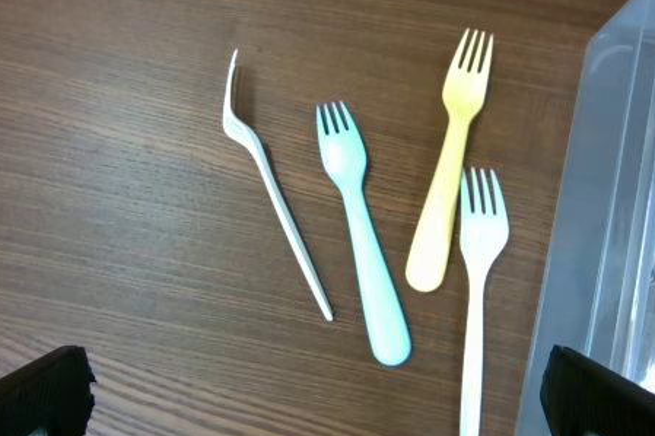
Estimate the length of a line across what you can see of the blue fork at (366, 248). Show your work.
Physical size ≈ 15.5 cm
Edge pixels: (331, 105), (396, 364)
Size in the image = √((396 - 331)² + (364 - 105)²) = 267 px
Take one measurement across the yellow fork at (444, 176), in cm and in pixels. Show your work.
Physical size ≈ 16.5 cm
Edge pixels: (419, 289), (478, 31)
Size in the image = √((478 - 419)² + (289 - 31)²) = 265 px
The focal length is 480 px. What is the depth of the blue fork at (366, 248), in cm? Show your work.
Depth = focal length × physical size / size in the image = 480 × 15.5 / 267 = 27.9 cm
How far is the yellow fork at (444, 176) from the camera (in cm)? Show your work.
Depth = focal length × physical size / size in the image = 480 × 16.5 / 265 = 29.9 cm
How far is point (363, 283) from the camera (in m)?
0.269
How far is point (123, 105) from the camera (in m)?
0.293
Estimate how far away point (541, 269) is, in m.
0.274
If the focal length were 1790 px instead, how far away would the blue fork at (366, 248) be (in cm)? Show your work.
Depth = focal length × physical size / size in the image = 1790 × 15.5 / 267 = 103.9 cm
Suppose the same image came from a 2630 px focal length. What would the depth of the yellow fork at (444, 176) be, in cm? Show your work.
Depth = focal length × physical size / size in the image = 2630 × 16.5 / 265 = 163.8 cm
